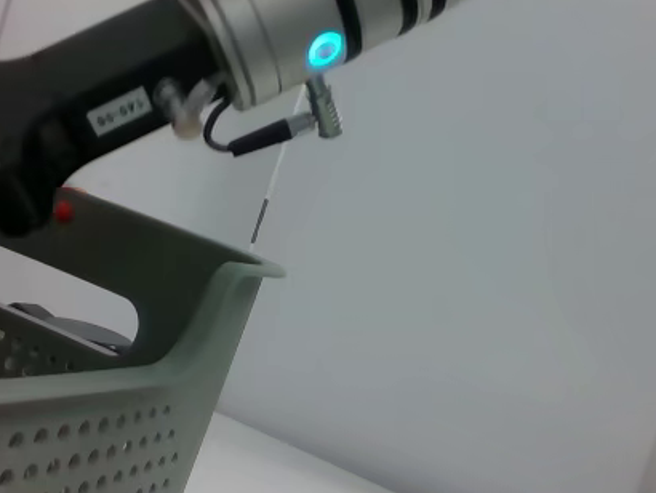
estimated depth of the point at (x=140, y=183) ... 72.2 centimetres
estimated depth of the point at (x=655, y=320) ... 81.0 centimetres
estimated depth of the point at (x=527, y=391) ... 83.3 centimetres
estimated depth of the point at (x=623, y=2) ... 83.3 centimetres
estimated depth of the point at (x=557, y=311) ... 83.0 centimetres
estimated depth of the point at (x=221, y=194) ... 83.4 centimetres
